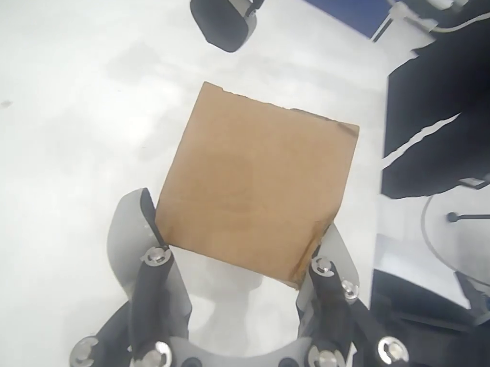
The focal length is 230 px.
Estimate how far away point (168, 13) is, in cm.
31.2
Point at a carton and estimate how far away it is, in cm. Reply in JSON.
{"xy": [256, 185], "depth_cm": 11.0}
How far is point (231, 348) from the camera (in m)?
0.186
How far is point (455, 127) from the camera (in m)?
0.678
